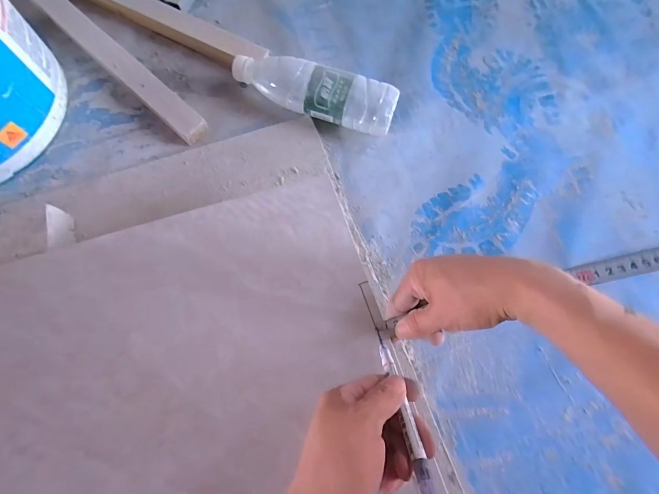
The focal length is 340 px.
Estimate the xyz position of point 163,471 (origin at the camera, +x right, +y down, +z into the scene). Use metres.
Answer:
(-0.146, 0.197, 0.295)

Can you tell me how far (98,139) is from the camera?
46.6 centimetres

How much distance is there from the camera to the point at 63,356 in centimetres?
32.1

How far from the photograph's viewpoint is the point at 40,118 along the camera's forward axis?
441 millimetres

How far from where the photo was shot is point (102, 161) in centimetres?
45.9

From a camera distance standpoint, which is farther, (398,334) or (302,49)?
(302,49)

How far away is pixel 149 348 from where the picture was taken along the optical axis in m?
0.326

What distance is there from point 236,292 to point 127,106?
347 mm

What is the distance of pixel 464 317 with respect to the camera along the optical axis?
10.62 inches

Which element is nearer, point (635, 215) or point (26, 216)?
point (26, 216)

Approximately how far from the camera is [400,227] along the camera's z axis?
17.23 inches

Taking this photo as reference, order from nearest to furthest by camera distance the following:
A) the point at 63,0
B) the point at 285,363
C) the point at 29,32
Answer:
the point at 285,363, the point at 29,32, the point at 63,0

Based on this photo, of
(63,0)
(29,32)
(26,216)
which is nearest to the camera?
(26,216)

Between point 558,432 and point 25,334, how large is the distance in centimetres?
56.1

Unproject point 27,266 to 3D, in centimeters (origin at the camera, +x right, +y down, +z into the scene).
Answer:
(-31.7, 2.1, 35.3)

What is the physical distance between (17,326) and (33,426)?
96mm

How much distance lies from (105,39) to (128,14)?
63 millimetres

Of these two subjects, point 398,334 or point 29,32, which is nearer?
point 398,334

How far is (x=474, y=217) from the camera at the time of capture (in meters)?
0.442

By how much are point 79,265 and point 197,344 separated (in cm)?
15.8

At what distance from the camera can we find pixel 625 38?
21.08 inches

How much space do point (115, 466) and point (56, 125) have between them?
17.39 inches

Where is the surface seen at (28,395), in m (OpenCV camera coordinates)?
(-0.281, 0.138, 0.315)
